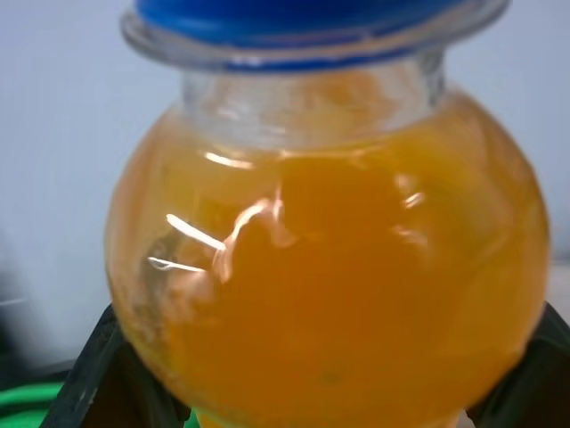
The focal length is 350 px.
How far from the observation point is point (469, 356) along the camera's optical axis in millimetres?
80

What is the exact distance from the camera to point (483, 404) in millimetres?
77

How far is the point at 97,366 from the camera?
6.3cm

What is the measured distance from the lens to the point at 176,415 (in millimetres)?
70

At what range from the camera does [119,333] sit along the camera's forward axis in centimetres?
6.9

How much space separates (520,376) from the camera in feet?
0.221

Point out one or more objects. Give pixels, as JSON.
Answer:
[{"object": "small orange drink bottle", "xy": [324, 267]}]

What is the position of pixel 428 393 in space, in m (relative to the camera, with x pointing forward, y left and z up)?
(0.079, -0.032, -0.040)

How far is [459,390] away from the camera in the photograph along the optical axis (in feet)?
0.254

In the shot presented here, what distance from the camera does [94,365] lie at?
6.3 cm
